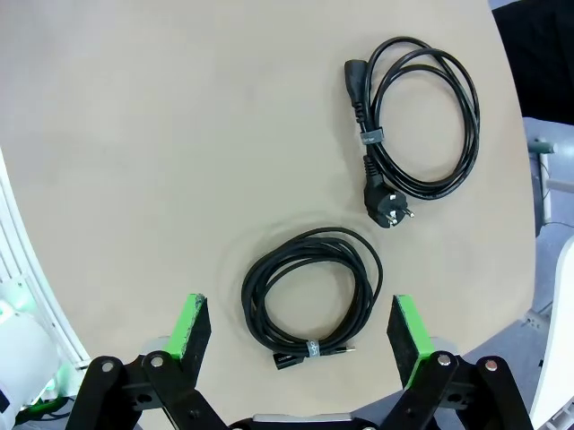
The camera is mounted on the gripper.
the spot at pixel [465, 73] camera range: 286 mm
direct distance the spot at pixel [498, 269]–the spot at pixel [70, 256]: 514 mm
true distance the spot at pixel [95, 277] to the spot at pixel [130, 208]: 85 mm
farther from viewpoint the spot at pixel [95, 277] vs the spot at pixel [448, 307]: The spot at pixel [448, 307]
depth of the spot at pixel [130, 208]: 279 mm
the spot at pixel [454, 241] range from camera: 345 mm
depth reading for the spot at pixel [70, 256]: 277 mm
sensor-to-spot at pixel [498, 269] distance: 370 mm
